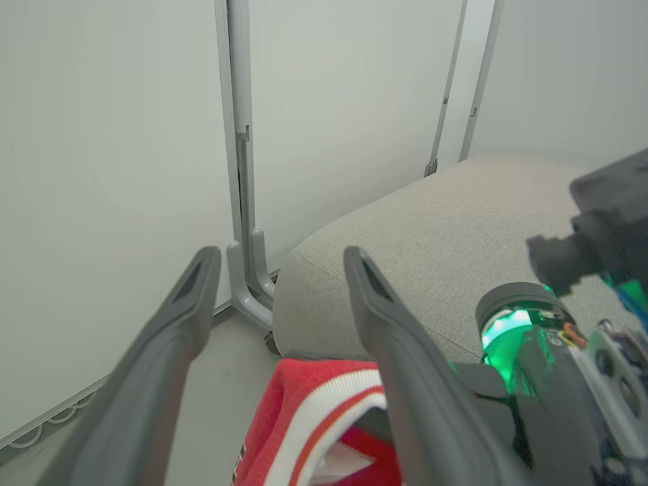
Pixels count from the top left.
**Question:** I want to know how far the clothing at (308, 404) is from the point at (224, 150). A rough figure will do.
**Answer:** ~63 cm

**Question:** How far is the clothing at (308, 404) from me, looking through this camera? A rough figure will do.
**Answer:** ~11 cm

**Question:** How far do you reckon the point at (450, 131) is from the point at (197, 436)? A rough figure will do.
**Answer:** ~145 cm

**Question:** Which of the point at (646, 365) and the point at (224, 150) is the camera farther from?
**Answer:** the point at (224, 150)

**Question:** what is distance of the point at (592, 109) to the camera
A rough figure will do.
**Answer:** ~110 cm

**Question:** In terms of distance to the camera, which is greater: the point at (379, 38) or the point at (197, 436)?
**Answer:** the point at (379, 38)

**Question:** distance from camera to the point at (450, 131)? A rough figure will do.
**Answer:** ~148 cm

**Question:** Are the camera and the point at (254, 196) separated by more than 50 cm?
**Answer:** yes

